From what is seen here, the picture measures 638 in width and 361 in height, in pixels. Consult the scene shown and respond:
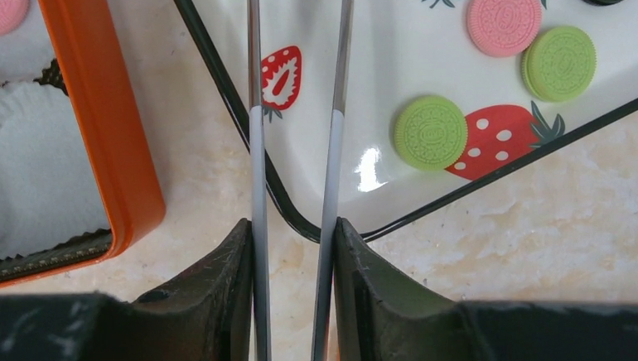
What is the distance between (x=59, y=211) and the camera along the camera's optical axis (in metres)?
0.20

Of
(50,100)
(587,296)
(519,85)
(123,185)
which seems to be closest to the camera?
(123,185)

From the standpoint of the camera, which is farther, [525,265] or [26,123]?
[525,265]

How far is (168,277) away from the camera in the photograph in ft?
0.72

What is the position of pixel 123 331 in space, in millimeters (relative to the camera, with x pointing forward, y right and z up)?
(42, -23, -18)

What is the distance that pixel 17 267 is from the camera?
0.546 feet

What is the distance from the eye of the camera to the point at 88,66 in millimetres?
158

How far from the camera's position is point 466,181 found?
0.720ft

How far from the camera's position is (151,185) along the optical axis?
0.20m

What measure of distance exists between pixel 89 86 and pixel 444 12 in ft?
0.64

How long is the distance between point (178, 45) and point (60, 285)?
6.39 inches

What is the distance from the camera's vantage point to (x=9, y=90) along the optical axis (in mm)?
188

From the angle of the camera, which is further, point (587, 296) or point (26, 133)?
point (587, 296)

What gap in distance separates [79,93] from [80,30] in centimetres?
3.3

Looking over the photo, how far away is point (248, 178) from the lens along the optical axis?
21.7 centimetres

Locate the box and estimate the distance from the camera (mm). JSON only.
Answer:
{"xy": [126, 175], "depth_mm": 170}

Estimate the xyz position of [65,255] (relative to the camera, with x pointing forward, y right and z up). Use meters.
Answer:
(0.169, -0.123, -0.036)

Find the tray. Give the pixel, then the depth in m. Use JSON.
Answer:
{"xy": [369, 51], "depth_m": 0.212}

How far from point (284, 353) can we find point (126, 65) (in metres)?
0.20
